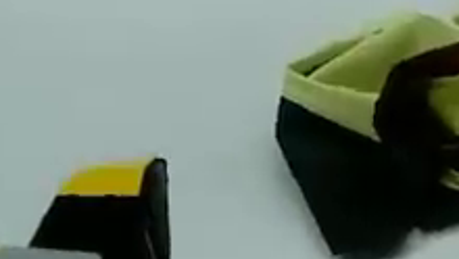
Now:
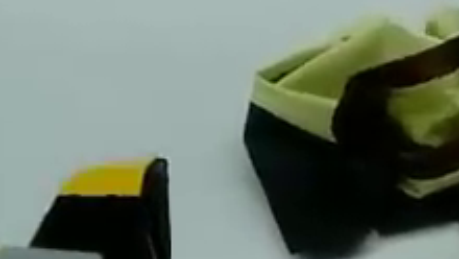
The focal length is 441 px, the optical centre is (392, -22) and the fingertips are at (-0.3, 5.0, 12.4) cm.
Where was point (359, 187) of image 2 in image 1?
[402, 181]
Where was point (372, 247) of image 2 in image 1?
[415, 244]
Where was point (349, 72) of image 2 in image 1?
[390, 62]
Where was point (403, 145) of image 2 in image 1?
[445, 137]
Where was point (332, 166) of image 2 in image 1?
[372, 160]
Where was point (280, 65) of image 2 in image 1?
[312, 58]
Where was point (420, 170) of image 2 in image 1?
out of view
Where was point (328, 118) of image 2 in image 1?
[369, 110]
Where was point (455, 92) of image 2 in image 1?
out of view
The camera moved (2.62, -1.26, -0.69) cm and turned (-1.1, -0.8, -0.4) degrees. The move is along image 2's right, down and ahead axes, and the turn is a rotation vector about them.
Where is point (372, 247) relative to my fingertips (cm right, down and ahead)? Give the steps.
Match in image 1: (415, 244)
Lens distortion: too large to triangulate
Estimated depth ≈ 21.5 cm
Right of the camera ≈ -1.1 cm
Down from the camera ≈ 15.1 cm
Offset = (right, down, depth) - fingertips = (-1.1, 15.1, 21.5) - (-0.3, 5.0, 12.4) = (-0.8, 10.1, 9.1) cm
Between the fingers? no
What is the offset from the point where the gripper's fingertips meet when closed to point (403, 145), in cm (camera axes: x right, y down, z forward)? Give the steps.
Match in image 1: (445, 137)
Lens distortion: small
Without the rotation = (445, 137) rotated by (1.1, 0.8, 0.4) degrees = (450, 128)
Disparity in x = 450 - 403 = 47 px
Pixels from centre = 450 - 392 = 58 px
Depth = (focal length · move right - pixels from centre · move ahead) / disparity = (441 · 2.62 - 58 · (-0.69)) / 47 = (1155.42 - (-40.02)) / 47 = 1195.44 / 47 = 25.4 cm
Right of the camera ≈ 0.7 cm
Down from the camera ≈ 10.1 cm
Offset = (right, down, depth) - fingertips = (0.7, 10.1, 25.4) - (-0.3, 5.0, 12.4) = (1.0, 5.1, 13.0) cm
Between the fingers? no
